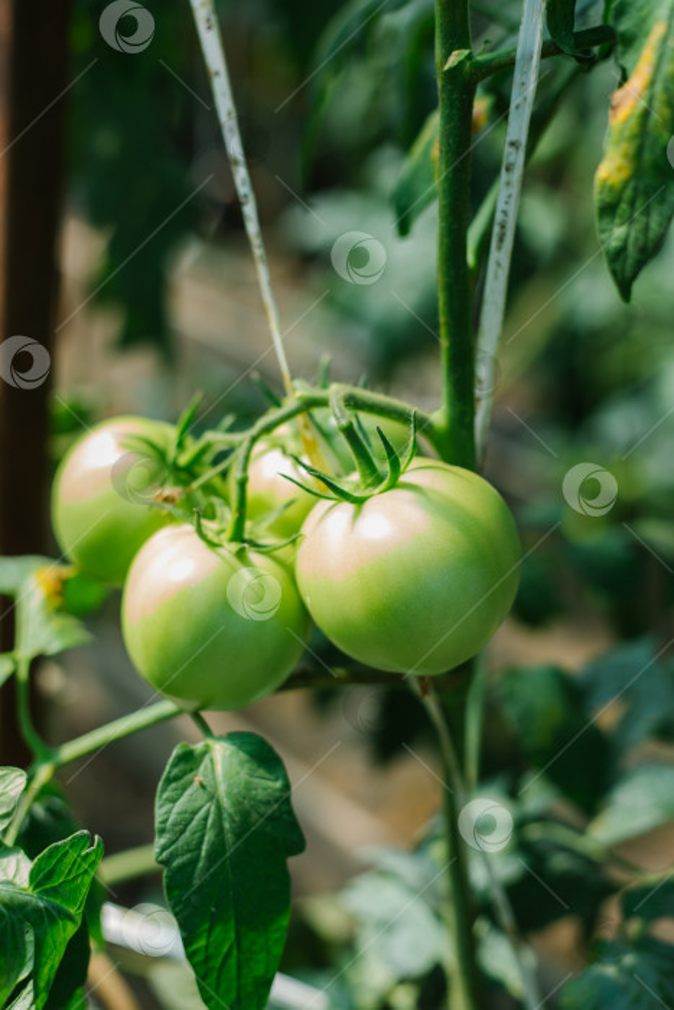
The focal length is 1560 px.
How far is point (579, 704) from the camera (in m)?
0.745
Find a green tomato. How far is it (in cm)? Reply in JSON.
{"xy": [412, 570], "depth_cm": 47.3}
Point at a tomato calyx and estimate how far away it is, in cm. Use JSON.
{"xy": [362, 463], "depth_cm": 49.1}
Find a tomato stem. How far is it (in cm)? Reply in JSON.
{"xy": [302, 409], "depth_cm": 50.8}
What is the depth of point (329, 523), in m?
0.487
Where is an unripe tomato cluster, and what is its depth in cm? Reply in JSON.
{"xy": [269, 595], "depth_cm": 50.6}
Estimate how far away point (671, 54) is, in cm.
48.6
